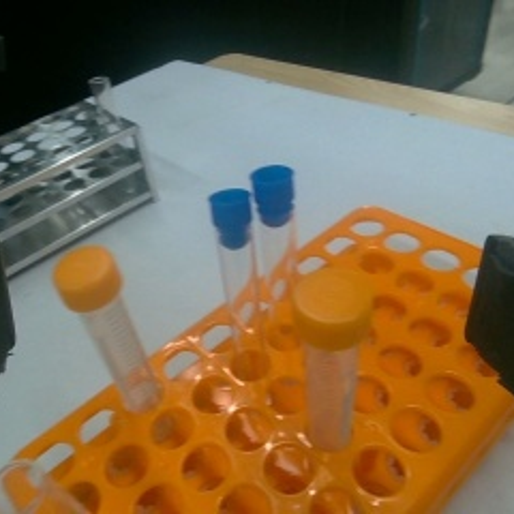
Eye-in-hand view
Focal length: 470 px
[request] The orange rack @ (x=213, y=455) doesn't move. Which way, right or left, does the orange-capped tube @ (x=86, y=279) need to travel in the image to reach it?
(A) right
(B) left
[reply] (A) right
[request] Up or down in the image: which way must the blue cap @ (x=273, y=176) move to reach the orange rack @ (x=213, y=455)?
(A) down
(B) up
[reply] (A) down
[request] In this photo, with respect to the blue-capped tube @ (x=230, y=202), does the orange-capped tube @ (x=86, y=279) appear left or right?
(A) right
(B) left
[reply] (B) left
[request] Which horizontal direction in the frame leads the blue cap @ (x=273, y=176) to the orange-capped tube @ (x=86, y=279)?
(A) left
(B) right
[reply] (A) left
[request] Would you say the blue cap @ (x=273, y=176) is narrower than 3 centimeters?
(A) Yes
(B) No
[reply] (A) Yes
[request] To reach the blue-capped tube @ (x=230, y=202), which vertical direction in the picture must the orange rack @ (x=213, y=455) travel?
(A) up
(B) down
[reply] (A) up
